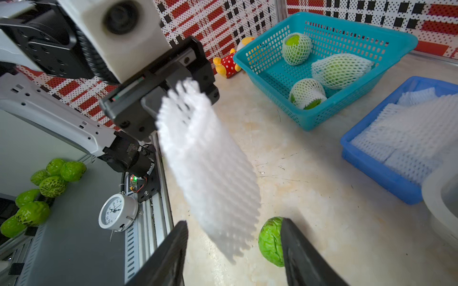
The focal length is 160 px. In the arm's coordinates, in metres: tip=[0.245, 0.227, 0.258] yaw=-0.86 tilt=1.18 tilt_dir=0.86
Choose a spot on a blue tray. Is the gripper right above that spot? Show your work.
Blue tray: at (408, 191)
Spot straight below the gripper: (275, 263)
Error right in the image ≈ 0.207 m
Error up in the image ≈ 0.078 m
Image right, in the arm's axes = (cos(yaw), sin(yaw)) = (cos(-0.86), sin(-0.86)) = (0.652, -0.758)
Image up, in the arm's axes = (-sin(yaw), cos(yaw)) = (0.758, 0.652)
Move = error right · image right + error up · image up = 0.207 · (0.652, -0.758) + 0.078 · (0.758, 0.652) = (0.194, -0.106) m
Target = tip + move = (0.245, 0.227) + (0.194, -0.106) = (0.439, 0.121) m
Length of the move = √(0.194² + (-0.106)²) = 0.221 m
Lined up (within 0.02 m)? 0.221 ≥ 0.02, so no
